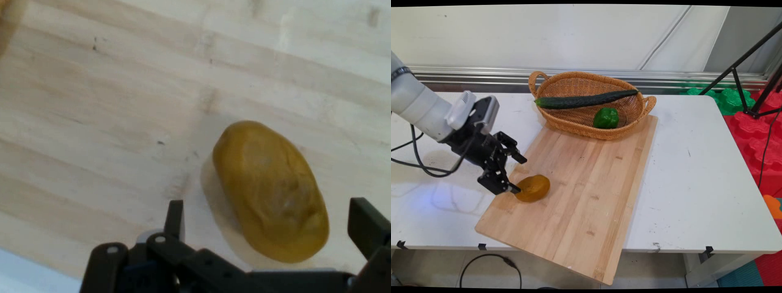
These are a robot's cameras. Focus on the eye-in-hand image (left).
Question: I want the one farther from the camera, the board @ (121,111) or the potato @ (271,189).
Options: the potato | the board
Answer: the board

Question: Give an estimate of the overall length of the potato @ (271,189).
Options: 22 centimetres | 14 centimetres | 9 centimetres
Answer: 9 centimetres

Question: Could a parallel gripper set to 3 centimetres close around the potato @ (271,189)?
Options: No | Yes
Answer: No

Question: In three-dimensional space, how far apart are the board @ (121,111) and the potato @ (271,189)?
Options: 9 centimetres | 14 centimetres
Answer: 14 centimetres

